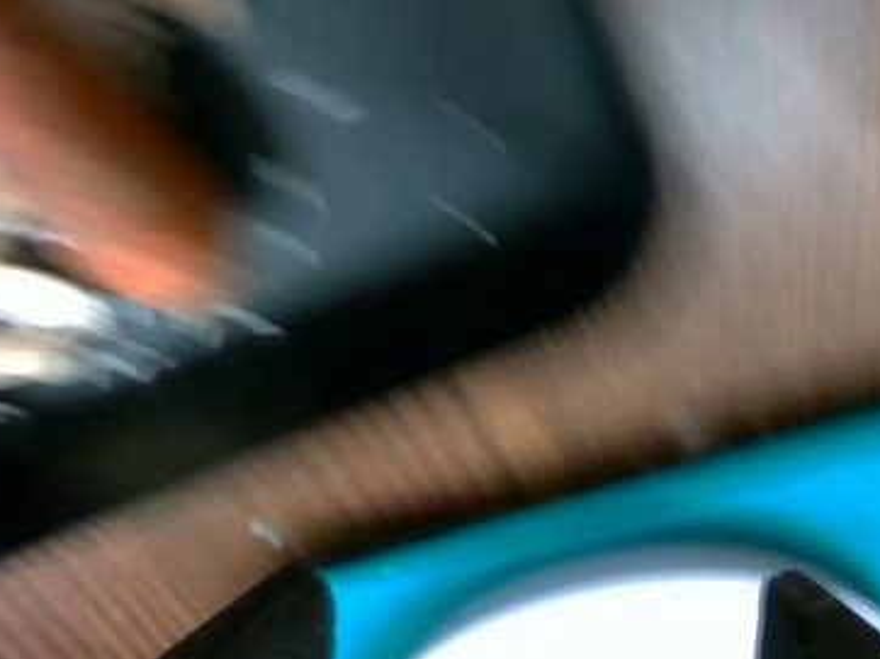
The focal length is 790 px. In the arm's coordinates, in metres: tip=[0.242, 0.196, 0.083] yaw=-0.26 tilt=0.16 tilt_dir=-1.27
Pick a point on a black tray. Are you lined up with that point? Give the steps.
Black tray: at (412, 120)
Going straight down, the gripper lands at: (508, 248)
Error right in the image: about -0.018 m
Error up in the image: about 0.028 m
Image right, in the arm's axes = (cos(yaw), sin(yaw)) = (cos(-0.26), sin(-0.26)) = (0.966, -0.257)
Image up, in the arm's axes = (-sin(yaw), cos(yaw)) = (0.257, 0.966)
Move = error right * image right + error up * image up = -0.018 * (0.966, -0.257) + 0.028 * (0.257, 0.966) = (-0.010, 0.032) m
Target = tip + move = (0.242, 0.196) + (-0.010, 0.032) = (0.232, 0.228) m
Distance to move = sqrt((-0.010)^2 + 0.032^2) = 0.034 m
Lined up (within 0.02 m)? 0.034 >= 0.02, so no
